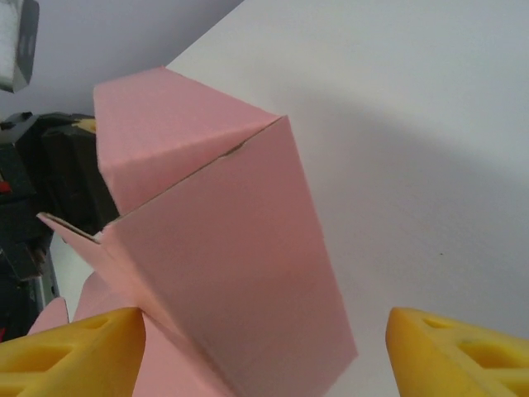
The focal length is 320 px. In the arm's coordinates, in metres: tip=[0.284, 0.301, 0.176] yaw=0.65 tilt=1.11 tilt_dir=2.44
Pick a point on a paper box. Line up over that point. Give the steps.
Paper box: pixel (213, 247)
Where the gripper would land: (269, 320)
Offset right in the image ≈ 0.000 m
Offset up in the image ≈ 0.009 m
Image right, in the arm's axes = (cos(yaw), sin(yaw)) = (cos(0.65), sin(0.65)) = (0.796, 0.605)
Image up, in the arm's axes = (-sin(yaw), cos(yaw)) = (-0.605, 0.796)
Move = offset right × image right + offset up × image up = 0.000 × (0.796, 0.605) + 0.009 × (-0.605, 0.796) = (-0.005, 0.007) m
Goal = tip + move = (0.284, 0.301) + (-0.005, 0.007) = (0.279, 0.308) m
Length of the move = √((-0.005)² + 0.007²) = 0.009 m
Already lined up (within 0.02 m)? 0.009 < 0.02, so yes
